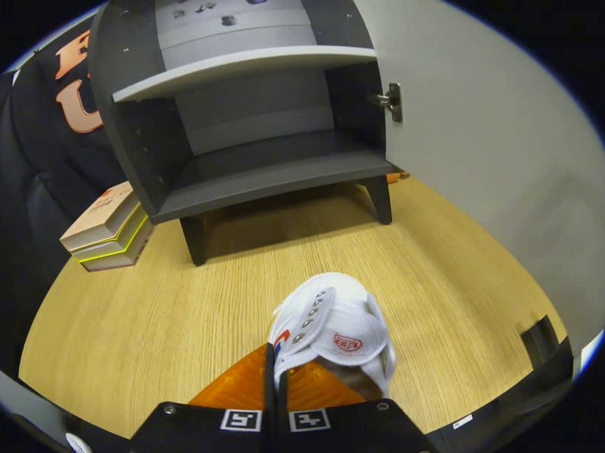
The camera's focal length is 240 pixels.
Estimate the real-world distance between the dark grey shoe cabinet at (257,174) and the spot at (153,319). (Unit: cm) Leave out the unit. 28.0
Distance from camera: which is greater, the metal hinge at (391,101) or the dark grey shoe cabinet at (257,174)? dark grey shoe cabinet
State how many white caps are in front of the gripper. There is one white cap.
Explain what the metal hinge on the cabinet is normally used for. It joins the door to the cabinet and lets it swing open and shut.
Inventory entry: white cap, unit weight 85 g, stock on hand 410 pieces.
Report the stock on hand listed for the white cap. The stock on hand listed for the white cap is 410 pieces.
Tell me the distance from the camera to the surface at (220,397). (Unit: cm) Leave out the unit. 7.2
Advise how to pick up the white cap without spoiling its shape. Grip it gently, without crushing it.
